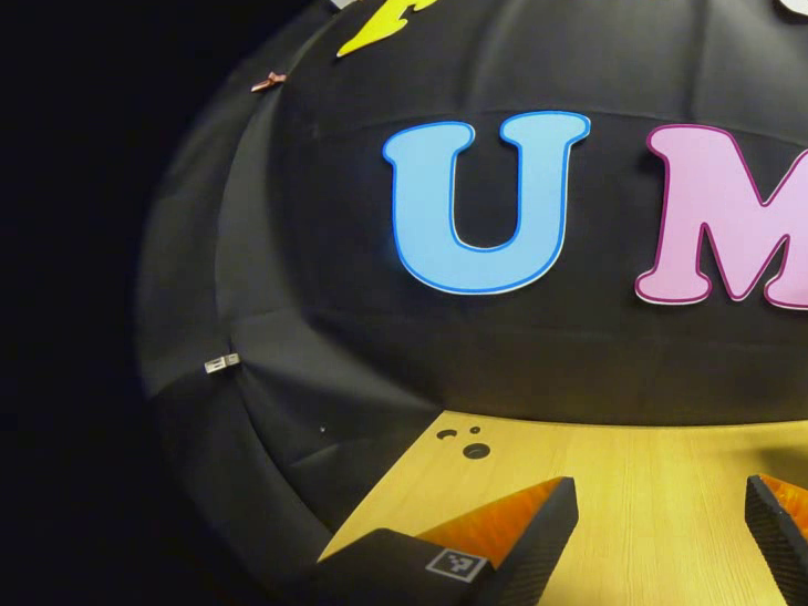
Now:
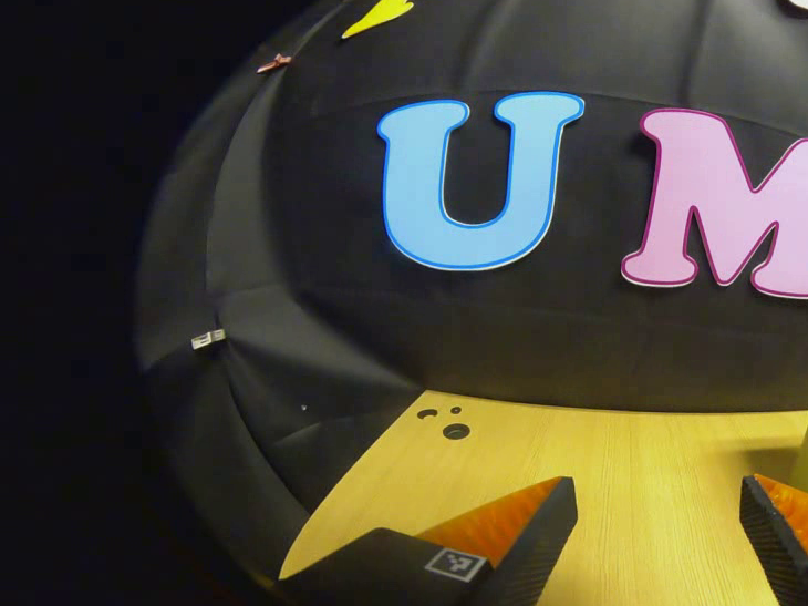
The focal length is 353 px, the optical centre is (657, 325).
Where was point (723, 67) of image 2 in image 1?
[725, 78]
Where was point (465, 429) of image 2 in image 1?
[485, 448]
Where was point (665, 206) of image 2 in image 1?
[676, 224]
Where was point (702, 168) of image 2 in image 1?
[711, 184]
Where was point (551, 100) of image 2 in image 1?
[557, 119]
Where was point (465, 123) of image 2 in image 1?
[471, 145]
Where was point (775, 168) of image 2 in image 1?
[783, 181]
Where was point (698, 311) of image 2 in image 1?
[713, 327]
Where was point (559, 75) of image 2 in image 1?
[563, 93]
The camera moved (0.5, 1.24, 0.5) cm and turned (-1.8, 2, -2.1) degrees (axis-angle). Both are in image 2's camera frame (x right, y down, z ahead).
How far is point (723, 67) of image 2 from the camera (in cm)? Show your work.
Match in image 1: (725, 78)
Lens distortion: too large to triangulate
Depth by eye: about 38.7 cm
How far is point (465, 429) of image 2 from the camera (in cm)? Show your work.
Match in image 1: (485, 448)
Lens distortion: too large to triangulate
Depth by eye: about 54.6 cm
